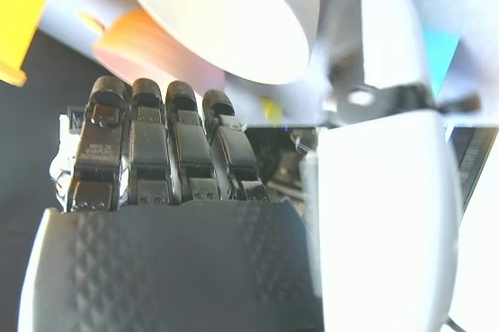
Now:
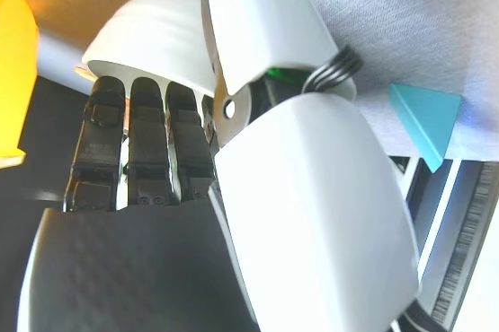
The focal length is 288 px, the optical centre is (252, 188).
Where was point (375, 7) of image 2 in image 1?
out of view
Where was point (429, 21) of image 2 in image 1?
out of view
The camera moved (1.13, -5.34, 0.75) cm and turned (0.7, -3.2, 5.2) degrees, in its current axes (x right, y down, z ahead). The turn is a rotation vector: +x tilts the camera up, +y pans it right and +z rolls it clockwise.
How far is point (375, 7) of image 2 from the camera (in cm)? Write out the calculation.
Match in image 1: out of view, so can't triangulate
Depth ≈ 11.2 cm
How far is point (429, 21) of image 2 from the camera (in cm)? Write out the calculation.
Match in image 1: out of view, so can't triangulate
Depth ≈ 11.0 cm
